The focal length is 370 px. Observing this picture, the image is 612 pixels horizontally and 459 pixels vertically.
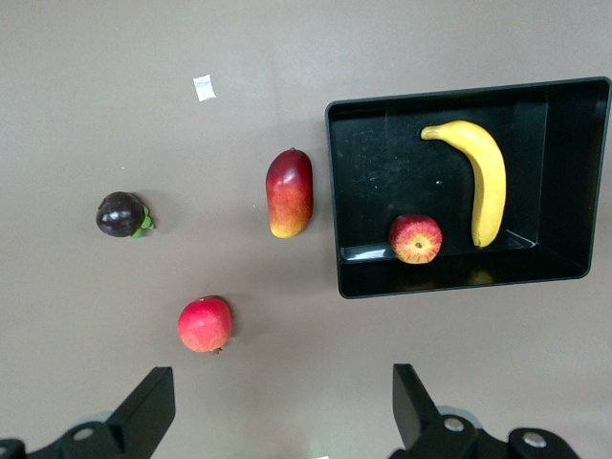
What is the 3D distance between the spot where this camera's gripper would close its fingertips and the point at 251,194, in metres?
0.397

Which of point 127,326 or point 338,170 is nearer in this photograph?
point 338,170

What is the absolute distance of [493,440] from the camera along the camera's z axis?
0.106 meters

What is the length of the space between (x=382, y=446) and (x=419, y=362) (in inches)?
7.15

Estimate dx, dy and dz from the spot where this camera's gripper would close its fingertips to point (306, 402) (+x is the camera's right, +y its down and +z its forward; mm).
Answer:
(6, 228, 473)

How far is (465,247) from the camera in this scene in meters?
0.562

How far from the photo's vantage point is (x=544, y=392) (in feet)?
2.078

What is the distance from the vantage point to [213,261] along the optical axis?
56.4 centimetres

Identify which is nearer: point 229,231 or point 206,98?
point 206,98

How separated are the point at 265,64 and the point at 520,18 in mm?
337

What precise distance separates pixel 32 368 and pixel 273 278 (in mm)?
437

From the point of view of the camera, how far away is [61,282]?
57.2 centimetres

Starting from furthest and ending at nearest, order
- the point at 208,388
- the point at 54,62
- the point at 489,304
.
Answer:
1. the point at 208,388
2. the point at 489,304
3. the point at 54,62

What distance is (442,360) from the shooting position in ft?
2.021

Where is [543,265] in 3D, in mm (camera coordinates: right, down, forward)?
(322, 43, 505)

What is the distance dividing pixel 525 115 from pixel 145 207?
0.551 m

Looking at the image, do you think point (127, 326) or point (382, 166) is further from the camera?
point (127, 326)

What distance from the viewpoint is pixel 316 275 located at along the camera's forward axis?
573mm

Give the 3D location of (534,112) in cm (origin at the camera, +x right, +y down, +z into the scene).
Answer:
(31.1, -16.8, 50.8)

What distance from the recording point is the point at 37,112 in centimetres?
50.2

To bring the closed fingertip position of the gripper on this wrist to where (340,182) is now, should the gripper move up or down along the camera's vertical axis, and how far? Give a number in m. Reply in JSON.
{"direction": "up", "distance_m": 0.136}

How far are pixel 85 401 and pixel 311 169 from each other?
55.7 centimetres

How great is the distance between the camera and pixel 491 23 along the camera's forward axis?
0.478m

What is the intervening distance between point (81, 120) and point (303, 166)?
0.314 meters

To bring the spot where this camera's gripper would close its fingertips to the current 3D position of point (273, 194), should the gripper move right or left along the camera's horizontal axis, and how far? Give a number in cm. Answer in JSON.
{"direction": "left", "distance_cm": 3.5}

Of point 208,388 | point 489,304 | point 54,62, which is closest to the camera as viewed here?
point 54,62

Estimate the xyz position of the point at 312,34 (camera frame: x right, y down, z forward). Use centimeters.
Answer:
(0.4, -25.9, 48.1)
